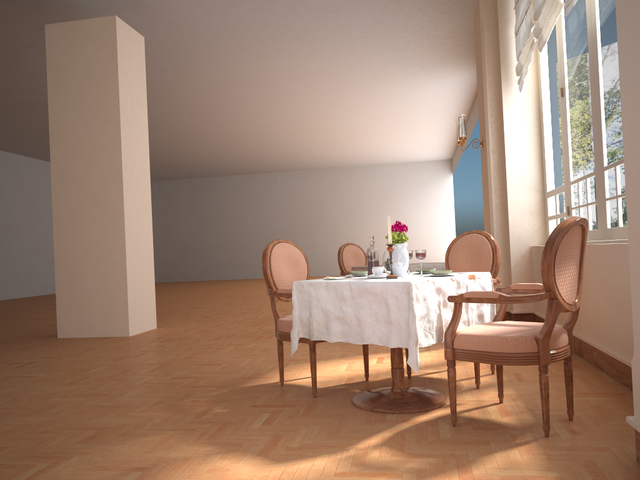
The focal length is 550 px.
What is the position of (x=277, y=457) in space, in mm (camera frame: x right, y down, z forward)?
(-175, 859, 2262)

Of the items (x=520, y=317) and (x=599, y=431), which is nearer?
(x=599, y=431)

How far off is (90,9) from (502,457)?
7036 mm

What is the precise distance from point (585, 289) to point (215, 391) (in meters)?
2.54

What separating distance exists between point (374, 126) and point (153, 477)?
12.8m

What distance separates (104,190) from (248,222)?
14928 mm

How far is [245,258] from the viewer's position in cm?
2119

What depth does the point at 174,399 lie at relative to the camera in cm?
328

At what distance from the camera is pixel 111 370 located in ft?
14.0

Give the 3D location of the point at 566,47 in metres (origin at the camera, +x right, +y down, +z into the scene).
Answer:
(2.00, -1.62, 4.50)

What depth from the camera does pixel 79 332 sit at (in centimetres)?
630

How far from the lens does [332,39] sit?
823 centimetres

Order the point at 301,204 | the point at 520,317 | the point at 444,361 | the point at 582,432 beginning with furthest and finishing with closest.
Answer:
the point at 301,204, the point at 520,317, the point at 444,361, the point at 582,432

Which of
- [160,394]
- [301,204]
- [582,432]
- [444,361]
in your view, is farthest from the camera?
[301,204]

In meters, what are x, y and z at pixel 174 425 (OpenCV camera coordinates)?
(-0.73, 0.89, 2.76)

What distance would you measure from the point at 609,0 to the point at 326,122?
10149 millimetres

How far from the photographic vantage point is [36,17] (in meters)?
7.07

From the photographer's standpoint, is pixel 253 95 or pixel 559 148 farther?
pixel 253 95

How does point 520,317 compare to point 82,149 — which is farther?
point 82,149

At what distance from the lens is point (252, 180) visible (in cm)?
2116

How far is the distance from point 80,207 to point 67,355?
6.40 ft

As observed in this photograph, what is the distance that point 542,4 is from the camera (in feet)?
14.2

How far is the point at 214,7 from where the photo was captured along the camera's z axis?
23.0 ft
